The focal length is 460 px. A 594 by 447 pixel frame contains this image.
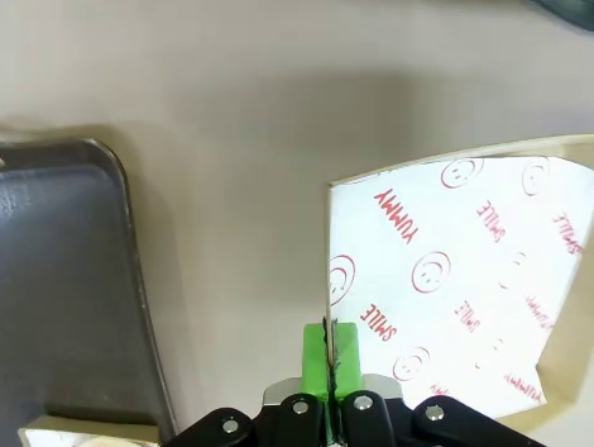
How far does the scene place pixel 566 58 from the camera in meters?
0.262

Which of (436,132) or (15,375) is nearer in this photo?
(436,132)

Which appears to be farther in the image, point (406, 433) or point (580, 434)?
point (580, 434)

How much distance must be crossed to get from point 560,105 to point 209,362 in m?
0.313

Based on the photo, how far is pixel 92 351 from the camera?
31.9cm

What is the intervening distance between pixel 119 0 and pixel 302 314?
24.1 centimetres

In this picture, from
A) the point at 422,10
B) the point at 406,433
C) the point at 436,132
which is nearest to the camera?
the point at 406,433

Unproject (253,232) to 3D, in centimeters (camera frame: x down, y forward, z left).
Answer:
(0.6, 29.6, 2.8)

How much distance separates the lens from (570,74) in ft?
0.871

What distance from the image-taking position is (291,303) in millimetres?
312

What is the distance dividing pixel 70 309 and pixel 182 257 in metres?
0.101

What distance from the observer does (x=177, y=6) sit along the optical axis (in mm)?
251

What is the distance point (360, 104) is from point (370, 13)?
57 millimetres

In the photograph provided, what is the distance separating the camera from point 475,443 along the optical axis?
0.262 feet

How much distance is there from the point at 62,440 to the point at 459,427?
1.142ft

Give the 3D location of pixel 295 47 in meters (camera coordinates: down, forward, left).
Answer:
(-0.105, 0.261, 0.002)

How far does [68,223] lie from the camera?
0.289 meters

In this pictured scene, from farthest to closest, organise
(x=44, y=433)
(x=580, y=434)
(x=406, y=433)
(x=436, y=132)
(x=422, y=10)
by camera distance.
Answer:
(x=580, y=434), (x=44, y=433), (x=436, y=132), (x=422, y=10), (x=406, y=433)

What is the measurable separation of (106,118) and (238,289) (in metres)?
0.143

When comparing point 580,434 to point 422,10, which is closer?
point 422,10

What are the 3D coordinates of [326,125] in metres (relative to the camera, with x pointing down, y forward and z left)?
(-0.060, 0.276, -0.018)

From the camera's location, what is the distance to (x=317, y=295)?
31.1cm

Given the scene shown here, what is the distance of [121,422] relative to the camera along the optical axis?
341 mm
